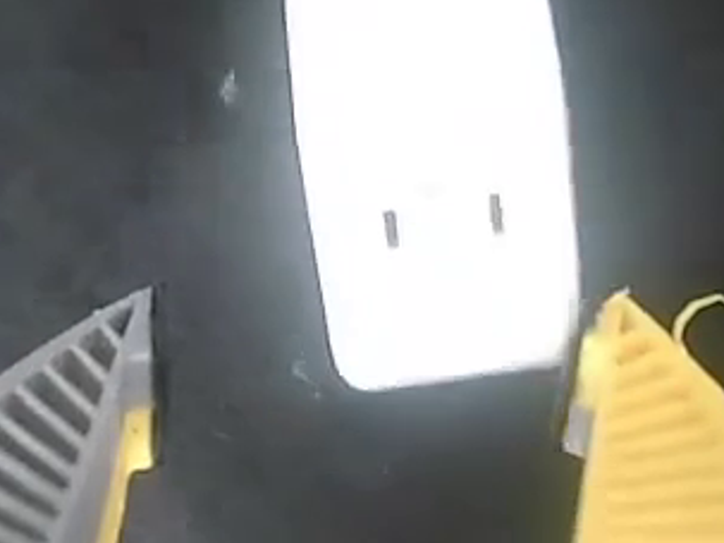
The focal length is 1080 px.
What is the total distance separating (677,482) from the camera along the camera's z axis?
0.331 feet

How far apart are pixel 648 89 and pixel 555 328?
35 mm

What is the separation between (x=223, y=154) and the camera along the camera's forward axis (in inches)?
5.59

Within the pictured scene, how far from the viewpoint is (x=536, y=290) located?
12.9cm

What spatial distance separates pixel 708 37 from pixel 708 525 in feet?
0.23

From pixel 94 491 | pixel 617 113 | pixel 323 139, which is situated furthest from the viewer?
pixel 617 113

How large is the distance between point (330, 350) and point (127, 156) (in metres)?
0.04

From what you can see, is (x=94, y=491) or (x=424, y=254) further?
(x=424, y=254)

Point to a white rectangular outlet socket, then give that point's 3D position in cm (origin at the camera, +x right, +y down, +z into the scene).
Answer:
(433, 173), at (0.8, -1.1, 12.4)

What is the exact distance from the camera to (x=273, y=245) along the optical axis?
14.8cm

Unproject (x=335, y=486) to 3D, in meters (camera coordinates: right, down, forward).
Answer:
(-0.004, 0.032, 0.165)

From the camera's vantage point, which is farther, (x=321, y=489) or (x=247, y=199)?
(x=321, y=489)

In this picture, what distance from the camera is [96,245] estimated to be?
0.15m

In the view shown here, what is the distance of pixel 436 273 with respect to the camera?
12.8 centimetres

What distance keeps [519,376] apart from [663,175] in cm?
3.5

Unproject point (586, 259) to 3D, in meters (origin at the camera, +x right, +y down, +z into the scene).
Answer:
(0.031, -0.002, 0.153)

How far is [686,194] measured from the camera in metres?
0.15

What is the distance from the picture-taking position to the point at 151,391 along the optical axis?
11.6 centimetres
